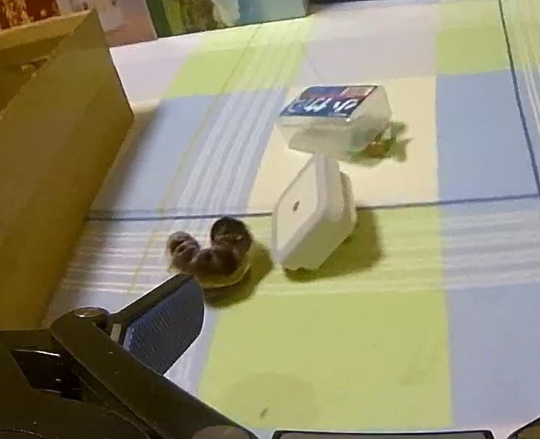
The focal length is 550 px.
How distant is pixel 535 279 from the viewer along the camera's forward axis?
0.322 m

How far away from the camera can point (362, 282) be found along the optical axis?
1.182 feet

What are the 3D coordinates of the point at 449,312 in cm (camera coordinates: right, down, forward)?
(10.8, 5.9, 32.6)

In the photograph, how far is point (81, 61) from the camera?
0.467m

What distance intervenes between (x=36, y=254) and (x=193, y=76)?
0.974 feet

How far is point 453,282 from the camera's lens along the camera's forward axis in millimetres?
339

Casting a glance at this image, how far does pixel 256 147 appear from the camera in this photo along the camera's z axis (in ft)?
1.610

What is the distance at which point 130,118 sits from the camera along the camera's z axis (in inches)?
22.15

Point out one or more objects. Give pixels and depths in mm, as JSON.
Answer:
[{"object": "dark velvet scrunchie", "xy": [211, 251], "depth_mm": 362}, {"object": "open cardboard box", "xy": [35, 116], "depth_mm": 401}, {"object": "white square night light", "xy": [314, 216], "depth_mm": 342}, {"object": "blue label", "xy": [336, 113], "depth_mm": 422}]

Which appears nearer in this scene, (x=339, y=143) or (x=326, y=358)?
(x=326, y=358)

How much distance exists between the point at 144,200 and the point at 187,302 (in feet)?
1.204

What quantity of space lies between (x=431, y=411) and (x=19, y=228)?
0.985 ft

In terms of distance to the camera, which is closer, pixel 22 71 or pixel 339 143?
pixel 339 143

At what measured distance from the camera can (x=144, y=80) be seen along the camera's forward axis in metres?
0.631

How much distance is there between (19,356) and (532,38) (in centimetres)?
57.5

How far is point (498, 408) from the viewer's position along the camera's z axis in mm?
271

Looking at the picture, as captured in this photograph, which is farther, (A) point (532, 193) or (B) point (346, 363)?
(A) point (532, 193)

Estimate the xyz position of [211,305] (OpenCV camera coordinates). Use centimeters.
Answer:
(-4.1, 5.9, 37.7)
